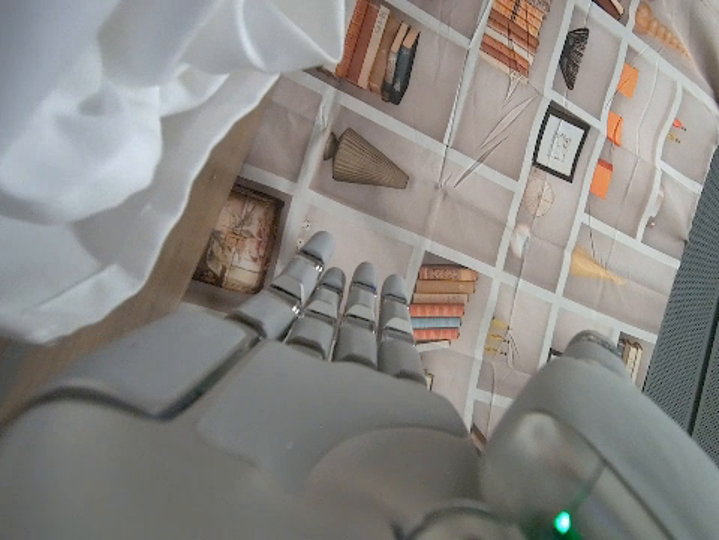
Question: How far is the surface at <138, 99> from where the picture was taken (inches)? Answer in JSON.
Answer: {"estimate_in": 4.8}

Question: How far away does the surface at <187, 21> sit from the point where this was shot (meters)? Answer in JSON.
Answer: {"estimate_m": 0.101}

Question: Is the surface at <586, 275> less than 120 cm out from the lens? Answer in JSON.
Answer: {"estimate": true}

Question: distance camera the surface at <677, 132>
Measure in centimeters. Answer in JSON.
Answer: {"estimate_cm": 62.4}

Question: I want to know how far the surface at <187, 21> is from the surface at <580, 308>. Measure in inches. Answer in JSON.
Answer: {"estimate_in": 27.5}

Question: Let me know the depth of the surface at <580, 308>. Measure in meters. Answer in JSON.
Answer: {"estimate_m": 0.595}

